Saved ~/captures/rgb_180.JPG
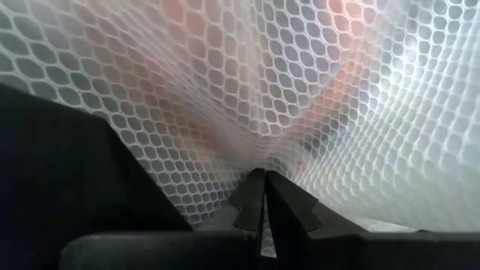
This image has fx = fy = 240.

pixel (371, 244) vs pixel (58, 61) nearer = pixel (371, 244)
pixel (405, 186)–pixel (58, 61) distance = 15.8 centimetres
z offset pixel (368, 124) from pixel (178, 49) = 2.0 centimetres
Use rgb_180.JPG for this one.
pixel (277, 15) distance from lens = 10.2 centimetres
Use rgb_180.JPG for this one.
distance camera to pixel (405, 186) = 11.7 centimetres
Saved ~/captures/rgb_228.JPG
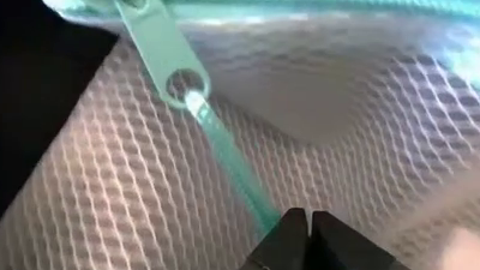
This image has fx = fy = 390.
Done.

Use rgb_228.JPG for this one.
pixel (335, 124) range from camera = 12.7 centimetres
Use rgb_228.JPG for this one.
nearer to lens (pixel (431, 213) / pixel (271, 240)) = pixel (271, 240)
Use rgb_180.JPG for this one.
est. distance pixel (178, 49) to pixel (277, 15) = 4.4 centimetres
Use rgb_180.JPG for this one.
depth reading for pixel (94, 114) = 9.6 centimetres
